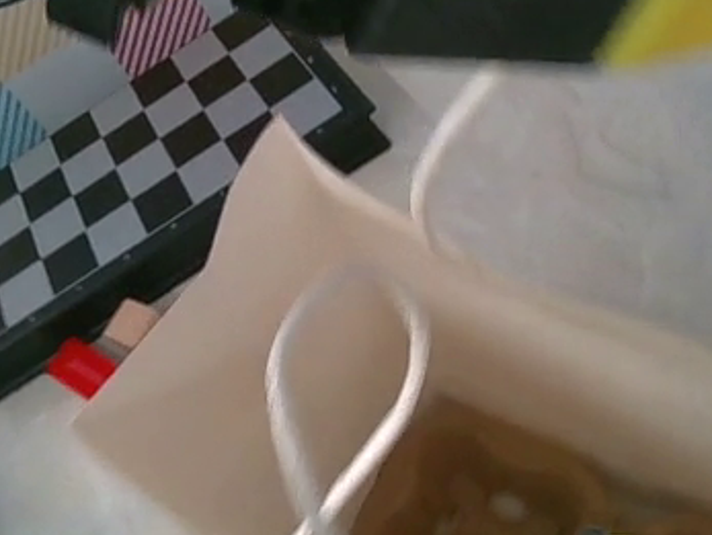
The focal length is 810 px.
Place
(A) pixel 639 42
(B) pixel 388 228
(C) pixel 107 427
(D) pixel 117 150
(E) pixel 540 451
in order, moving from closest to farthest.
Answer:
(A) pixel 639 42 → (C) pixel 107 427 → (B) pixel 388 228 → (E) pixel 540 451 → (D) pixel 117 150

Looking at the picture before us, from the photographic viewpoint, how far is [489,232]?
1.698 ft

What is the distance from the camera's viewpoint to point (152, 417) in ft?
0.739

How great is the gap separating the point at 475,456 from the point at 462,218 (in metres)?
0.173

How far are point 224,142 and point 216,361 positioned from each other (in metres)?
0.355

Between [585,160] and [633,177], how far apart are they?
0.102ft

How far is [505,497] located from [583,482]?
51mm

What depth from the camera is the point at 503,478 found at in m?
0.411

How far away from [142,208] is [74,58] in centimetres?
18.2

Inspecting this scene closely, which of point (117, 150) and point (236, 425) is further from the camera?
point (117, 150)

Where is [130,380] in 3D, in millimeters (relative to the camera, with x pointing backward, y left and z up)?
(-215, 62, -31)

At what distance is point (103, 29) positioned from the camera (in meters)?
0.100

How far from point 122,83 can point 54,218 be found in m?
0.169

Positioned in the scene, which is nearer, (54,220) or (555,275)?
(555,275)

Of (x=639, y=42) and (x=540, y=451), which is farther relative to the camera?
(x=540, y=451)

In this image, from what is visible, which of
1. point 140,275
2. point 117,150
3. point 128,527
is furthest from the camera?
point 117,150

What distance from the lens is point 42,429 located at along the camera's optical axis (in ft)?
1.763

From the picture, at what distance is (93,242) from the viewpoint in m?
0.559

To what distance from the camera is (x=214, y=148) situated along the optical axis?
0.570m

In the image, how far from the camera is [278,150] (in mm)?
234

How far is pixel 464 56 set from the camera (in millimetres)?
120

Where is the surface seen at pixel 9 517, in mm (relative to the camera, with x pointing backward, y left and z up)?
(-508, 229, -166)

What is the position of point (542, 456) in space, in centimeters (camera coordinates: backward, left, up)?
(-38.8, -8.7, -8.9)
